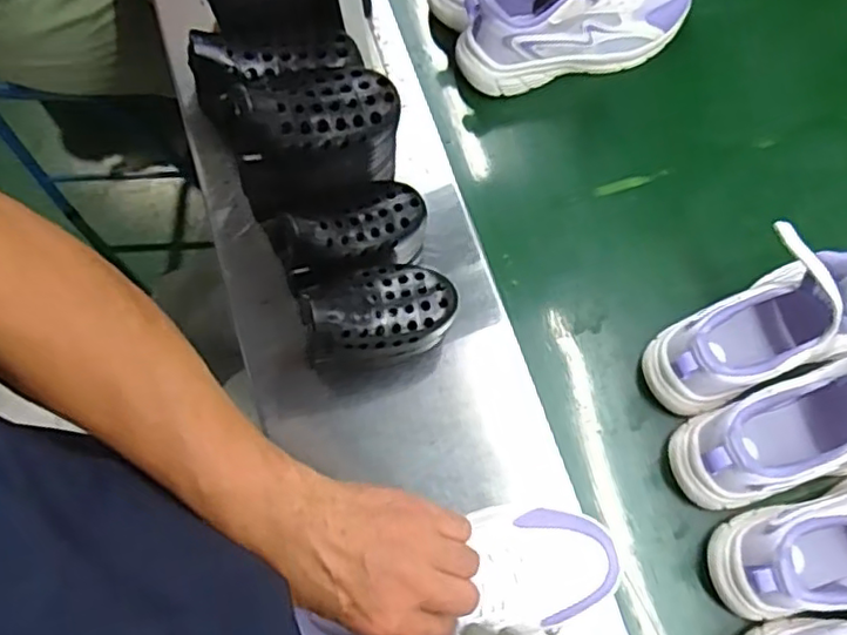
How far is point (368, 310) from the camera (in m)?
0.529
